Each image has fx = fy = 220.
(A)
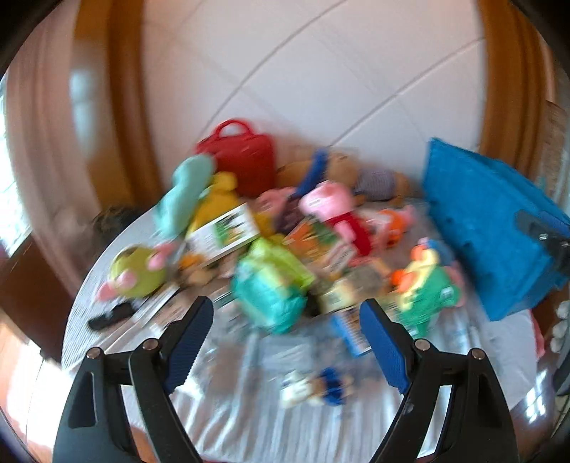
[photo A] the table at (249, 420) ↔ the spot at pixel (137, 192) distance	100.2 cm
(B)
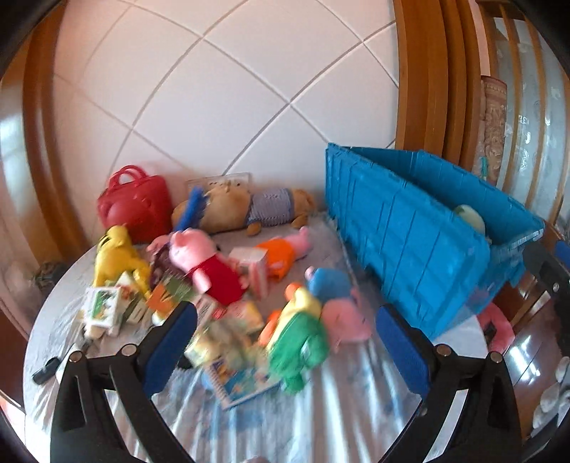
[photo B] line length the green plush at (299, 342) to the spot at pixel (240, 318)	16.5 cm
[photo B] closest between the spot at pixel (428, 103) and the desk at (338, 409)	the desk at (338, 409)
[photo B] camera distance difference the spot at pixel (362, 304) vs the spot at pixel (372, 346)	9.7 cm
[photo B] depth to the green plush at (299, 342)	28.2 cm
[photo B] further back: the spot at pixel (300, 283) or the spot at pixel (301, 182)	the spot at pixel (301, 182)
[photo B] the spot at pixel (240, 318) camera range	40.7 cm
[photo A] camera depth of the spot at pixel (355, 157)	81.2 cm
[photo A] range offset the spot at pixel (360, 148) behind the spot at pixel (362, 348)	45.5 cm
